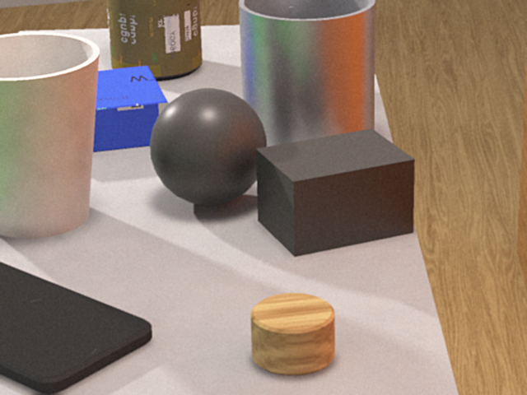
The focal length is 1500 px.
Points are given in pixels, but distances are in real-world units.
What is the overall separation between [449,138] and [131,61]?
226.2 cm

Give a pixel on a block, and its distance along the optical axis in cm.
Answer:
(335, 191), 78.8 cm

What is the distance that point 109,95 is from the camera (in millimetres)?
950

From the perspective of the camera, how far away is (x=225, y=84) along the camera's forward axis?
1052 mm

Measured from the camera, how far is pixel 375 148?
81.6 cm

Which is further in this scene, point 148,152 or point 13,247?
point 148,152

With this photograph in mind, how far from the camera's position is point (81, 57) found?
836 mm

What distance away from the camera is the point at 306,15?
3.096 feet

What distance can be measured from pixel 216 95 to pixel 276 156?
0.178 ft

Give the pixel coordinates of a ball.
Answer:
(207, 146)

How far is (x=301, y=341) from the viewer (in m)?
0.67

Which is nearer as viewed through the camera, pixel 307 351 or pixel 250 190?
pixel 307 351

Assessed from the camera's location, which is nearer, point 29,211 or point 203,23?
point 29,211

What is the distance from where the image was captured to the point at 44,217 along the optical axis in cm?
81.7

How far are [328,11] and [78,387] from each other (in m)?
0.36

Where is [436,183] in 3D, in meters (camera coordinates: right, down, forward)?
(0.350, -0.028, 3.032)

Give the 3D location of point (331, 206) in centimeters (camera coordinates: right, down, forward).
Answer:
(3.6, 0.5, 79.0)

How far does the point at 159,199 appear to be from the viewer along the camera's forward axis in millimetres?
868

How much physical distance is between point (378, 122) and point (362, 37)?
104mm
